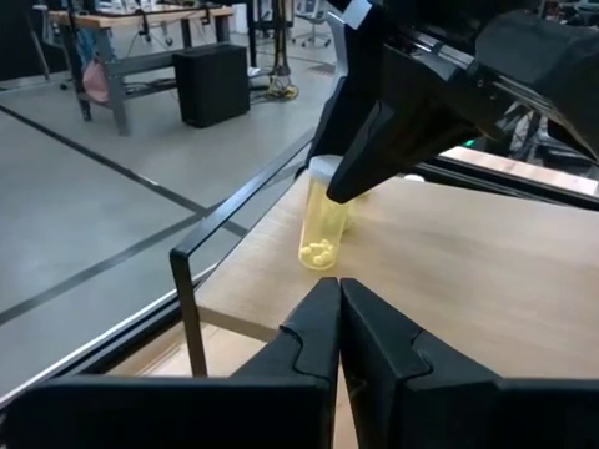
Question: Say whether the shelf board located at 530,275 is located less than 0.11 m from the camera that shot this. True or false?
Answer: False.

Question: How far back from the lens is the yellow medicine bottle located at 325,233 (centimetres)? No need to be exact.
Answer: Looks like 23 cm.

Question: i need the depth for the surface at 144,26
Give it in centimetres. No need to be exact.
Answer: Roughly 316 cm from the viewpoint.

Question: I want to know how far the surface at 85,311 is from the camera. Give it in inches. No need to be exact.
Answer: About 63 in from the camera.

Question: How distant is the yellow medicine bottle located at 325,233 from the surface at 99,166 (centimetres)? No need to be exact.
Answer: Roughly 289 cm.

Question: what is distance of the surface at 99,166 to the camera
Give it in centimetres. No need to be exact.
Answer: It's roughly 275 cm from the lens.

